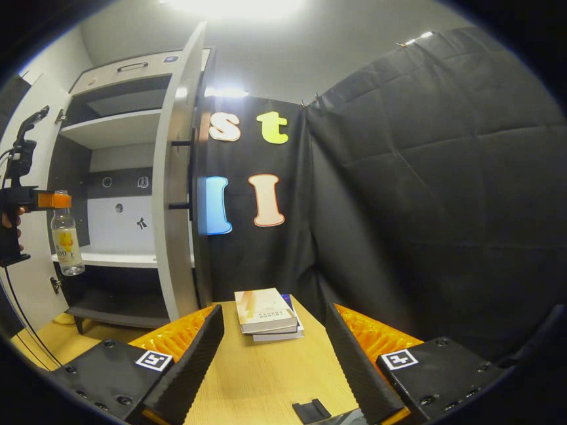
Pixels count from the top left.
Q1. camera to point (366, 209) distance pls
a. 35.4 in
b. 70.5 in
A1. a. 35.4 in

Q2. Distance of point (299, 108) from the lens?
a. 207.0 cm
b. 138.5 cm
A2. b. 138.5 cm

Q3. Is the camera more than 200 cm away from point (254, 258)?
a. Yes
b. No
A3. b. No

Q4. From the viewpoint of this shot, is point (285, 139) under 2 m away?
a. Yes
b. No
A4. a. Yes

